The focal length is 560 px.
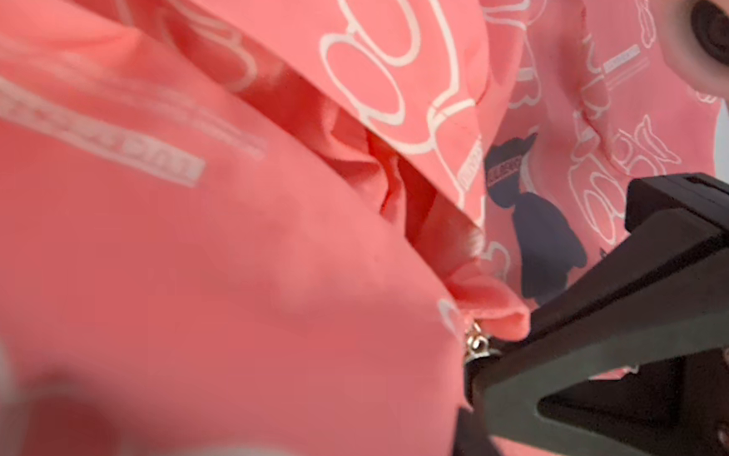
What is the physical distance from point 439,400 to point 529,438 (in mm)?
85

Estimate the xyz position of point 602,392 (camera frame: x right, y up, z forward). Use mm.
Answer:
(67, -42, 173)

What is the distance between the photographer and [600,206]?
0.884ft

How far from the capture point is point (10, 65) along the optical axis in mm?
70

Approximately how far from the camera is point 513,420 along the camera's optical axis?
6.24 inches

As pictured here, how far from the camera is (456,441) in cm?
9.1

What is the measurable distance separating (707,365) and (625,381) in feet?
0.079

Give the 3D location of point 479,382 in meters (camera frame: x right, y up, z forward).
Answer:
(0.029, -0.036, 0.157)

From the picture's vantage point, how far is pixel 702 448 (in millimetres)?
166

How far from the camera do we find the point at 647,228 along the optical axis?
0.565 ft

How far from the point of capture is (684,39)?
143 mm

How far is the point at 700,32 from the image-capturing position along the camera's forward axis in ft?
0.455

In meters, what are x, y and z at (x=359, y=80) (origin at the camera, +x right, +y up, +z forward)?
(-0.001, 0.029, 0.113)

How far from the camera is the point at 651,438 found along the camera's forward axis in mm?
166
